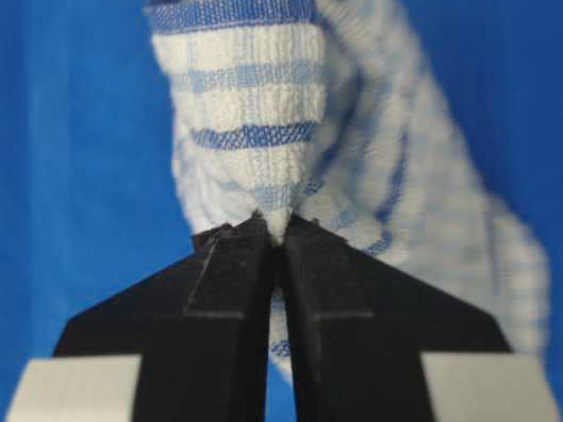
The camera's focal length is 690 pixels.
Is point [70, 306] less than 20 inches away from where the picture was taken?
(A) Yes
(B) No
A
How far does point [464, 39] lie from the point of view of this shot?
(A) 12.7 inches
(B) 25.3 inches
A
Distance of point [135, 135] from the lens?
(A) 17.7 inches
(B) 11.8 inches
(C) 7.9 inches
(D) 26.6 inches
B
